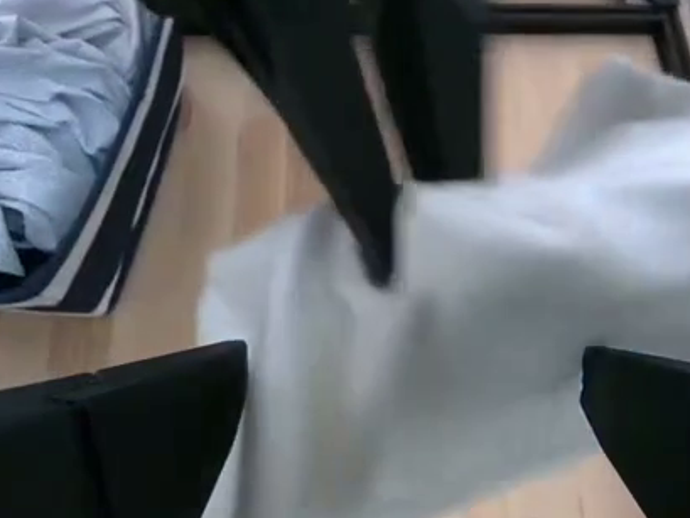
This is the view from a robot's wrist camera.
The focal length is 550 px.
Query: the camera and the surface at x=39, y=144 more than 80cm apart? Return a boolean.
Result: false
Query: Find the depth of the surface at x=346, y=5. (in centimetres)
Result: approx. 8.1cm
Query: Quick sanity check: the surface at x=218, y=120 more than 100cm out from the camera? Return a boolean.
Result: false
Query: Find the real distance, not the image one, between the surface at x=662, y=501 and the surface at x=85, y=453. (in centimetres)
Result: approx. 7.9cm
